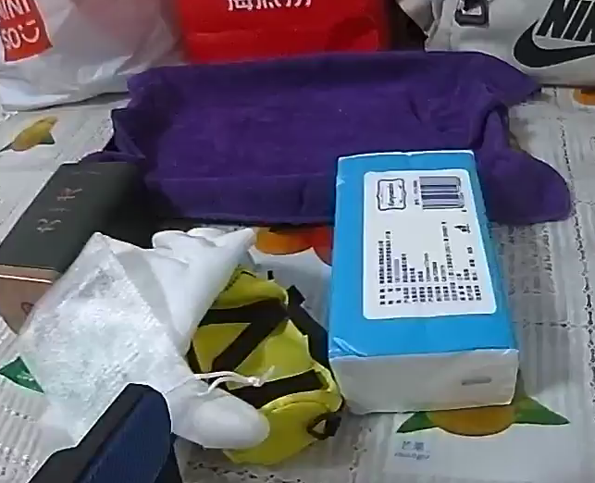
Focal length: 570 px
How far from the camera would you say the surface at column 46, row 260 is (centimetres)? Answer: The camera is 33.5 centimetres from the surface at column 46, row 260.
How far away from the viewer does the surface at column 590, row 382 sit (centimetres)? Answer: Somewhere near 27.7 centimetres.
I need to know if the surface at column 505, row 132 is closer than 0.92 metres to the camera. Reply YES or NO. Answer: YES.
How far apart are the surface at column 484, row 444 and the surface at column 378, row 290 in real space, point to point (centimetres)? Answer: Roughly 9.6 centimetres.
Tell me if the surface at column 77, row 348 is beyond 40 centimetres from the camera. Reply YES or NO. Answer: NO.
